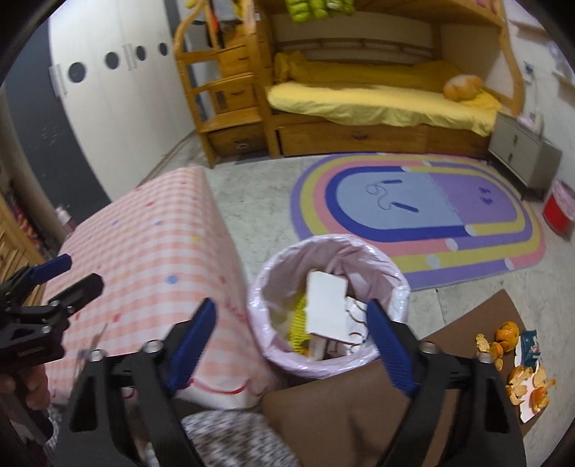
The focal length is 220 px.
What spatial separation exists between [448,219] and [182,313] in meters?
0.99

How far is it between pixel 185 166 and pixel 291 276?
4.953 feet

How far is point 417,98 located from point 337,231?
3.925 feet

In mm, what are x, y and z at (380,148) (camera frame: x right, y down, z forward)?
(548, -583, 1183)

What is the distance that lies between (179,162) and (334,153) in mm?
1274

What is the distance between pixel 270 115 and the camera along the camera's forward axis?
3.609 feet

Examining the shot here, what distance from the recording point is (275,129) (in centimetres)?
116.0

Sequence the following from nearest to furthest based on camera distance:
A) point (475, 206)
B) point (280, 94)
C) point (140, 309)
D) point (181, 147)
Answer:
point (140, 309) < point (475, 206) < point (280, 94) < point (181, 147)

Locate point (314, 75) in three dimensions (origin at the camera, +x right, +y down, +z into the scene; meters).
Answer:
(0.224, -1.541, 1.584)

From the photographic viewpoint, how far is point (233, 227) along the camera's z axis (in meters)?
0.93

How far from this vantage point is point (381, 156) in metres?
1.17

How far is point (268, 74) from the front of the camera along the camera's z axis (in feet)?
4.53

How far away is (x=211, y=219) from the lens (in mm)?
418

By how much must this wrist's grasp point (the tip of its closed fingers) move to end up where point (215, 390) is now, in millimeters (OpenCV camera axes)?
(-71, 99, 36)

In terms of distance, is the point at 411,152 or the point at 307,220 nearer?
the point at 307,220

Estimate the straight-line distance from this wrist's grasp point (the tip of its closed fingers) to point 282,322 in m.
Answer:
0.37

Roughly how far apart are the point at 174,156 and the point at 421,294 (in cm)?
214.9

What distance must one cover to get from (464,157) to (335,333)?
1.56 metres

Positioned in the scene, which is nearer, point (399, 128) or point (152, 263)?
point (152, 263)

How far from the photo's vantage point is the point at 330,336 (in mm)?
352

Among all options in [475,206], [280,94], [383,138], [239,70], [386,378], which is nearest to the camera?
[386,378]

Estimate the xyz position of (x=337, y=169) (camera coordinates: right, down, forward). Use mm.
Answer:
(251, -403, 1123)

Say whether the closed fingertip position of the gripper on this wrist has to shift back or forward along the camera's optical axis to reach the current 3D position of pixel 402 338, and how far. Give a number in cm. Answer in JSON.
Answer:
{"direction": "back", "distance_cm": 5.1}

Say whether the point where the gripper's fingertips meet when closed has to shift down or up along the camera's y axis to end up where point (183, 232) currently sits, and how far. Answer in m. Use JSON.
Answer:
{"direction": "up", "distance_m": 0.054}

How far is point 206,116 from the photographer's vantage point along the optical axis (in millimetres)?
2275

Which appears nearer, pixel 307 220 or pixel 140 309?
pixel 140 309

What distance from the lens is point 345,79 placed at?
5.144 ft
